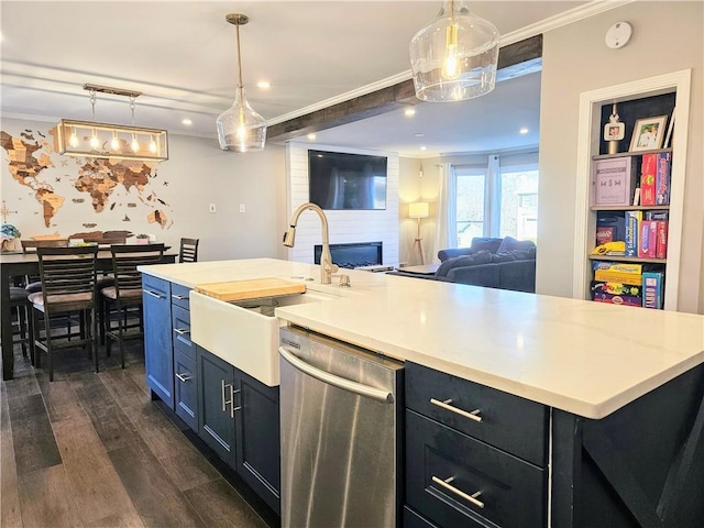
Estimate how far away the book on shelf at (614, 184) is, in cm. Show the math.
Edge pixels: (614, 157), (614, 206)
Actual size ≈ 31.2 cm
Size in the image = 206 - 157 = 49 px
Focal length ≈ 460 px
Depth = focal length * actual size / size in the image = 460 * 31.2 / 49 = 292.9 cm
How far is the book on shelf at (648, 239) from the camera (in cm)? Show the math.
Edge pixels: (648, 220), (647, 258)
Actual size ≈ 23.3 cm
Size in the image = sqrt((648 - 647)^2 + (258 - 220)^2) = 38 px
Depth = focal length * actual size / size in the image = 460 * 23.3 / 38 = 282.1 cm
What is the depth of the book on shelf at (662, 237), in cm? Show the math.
Edge pixels: (662, 220), (661, 259)
Actual size ≈ 23.1 cm
Size in the image = sqrt((662 - 661)^2 + (259 - 220)^2) = 39 px
Depth = focal length * actual size / size in the image = 460 * 23.1 / 39 = 272.5 cm
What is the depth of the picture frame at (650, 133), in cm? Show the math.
Edge pixels: (628, 151), (667, 116)
Actual size ≈ 31.5 cm
Size in the image = sqrt((667 - 628)^2 + (151 - 116)^2) = 52 px
Depth = focal length * actual size / size in the image = 460 * 31.5 / 52 = 278.7 cm
